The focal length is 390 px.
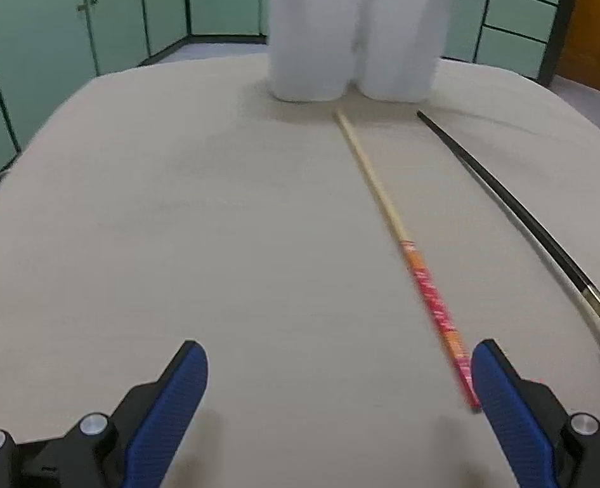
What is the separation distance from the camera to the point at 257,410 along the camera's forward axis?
0.131 metres

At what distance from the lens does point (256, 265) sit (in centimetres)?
18.0

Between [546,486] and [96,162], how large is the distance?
294mm

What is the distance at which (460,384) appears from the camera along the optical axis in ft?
0.442

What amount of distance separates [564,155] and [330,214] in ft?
0.711

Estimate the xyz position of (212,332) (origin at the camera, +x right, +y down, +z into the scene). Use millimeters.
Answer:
(-36, 36, 154)

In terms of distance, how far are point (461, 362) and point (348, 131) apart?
0.182 metres

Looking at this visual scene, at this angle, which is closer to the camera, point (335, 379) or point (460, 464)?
point (460, 464)

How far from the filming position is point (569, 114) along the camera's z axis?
1.079ft

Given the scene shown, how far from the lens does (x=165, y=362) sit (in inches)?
5.68

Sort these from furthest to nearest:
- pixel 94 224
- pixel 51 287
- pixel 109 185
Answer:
pixel 109 185, pixel 94 224, pixel 51 287

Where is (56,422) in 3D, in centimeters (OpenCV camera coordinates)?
(-9.9, 7.0, 12.1)

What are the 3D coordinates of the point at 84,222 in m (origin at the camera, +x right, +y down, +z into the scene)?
(-0.128, -0.013, 0.204)

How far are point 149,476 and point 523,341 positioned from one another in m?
0.152

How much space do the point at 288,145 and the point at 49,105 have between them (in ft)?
4.780

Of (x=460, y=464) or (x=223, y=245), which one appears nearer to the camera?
(x=460, y=464)

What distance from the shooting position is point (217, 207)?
210 mm

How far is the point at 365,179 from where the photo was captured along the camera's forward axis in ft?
0.746

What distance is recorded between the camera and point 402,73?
0.291 m

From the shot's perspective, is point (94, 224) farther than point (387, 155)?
No

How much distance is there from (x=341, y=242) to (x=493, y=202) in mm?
102

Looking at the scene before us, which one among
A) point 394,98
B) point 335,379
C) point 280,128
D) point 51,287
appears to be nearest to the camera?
point 335,379

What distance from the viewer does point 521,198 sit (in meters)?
0.218
